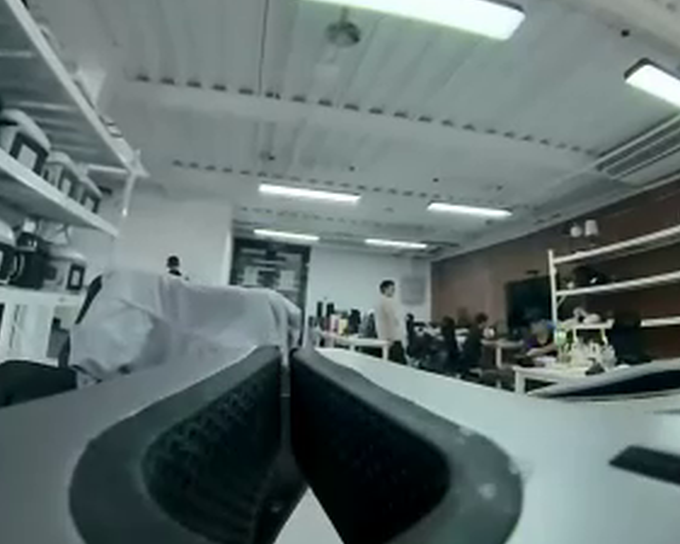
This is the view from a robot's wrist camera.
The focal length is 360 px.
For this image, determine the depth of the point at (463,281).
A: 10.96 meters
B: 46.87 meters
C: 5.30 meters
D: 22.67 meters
C
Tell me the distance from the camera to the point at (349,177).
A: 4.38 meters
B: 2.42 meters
A
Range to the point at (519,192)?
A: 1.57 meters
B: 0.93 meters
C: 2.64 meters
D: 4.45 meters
D
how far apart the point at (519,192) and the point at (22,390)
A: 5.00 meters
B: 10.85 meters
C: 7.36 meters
A
